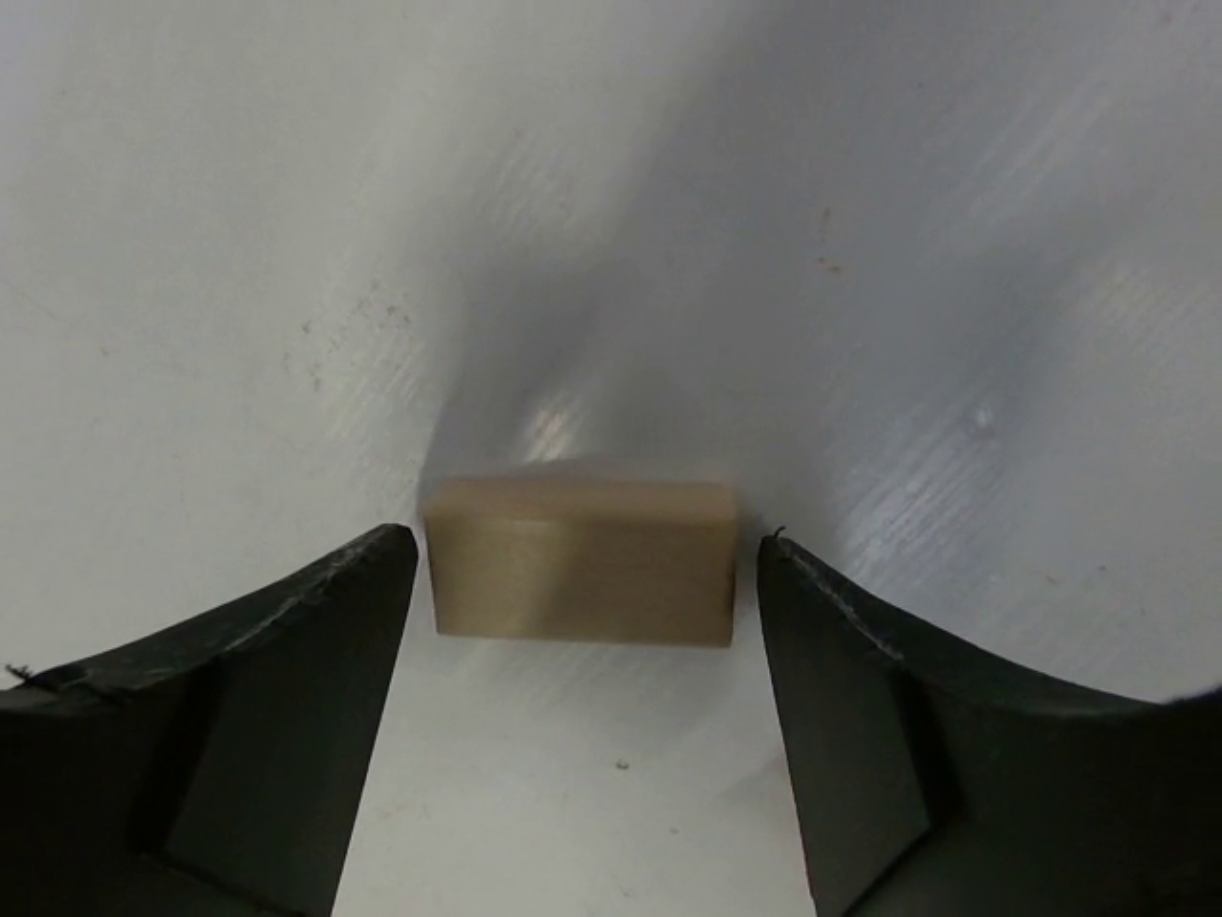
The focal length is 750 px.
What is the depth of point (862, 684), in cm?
8.8
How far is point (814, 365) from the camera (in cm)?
13.7
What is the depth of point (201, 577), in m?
0.170
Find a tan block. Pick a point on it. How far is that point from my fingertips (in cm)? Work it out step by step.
Where the fingertips would meet: at (580, 549), depth ≈ 14.9 cm
Tan block: at (583, 575), depth ≈ 14.1 cm
Forward = object depth - fingertip depth = 14.1 - 14.9 = -0.8 cm
Right of the fingertips ≈ 0.1 cm
Down from the fingertips ≈ 0.4 cm
Straight-line distance = √(forward² + right² + down²) = √((-0.8)² + 0.1² + 0.4²) = 0.9 cm
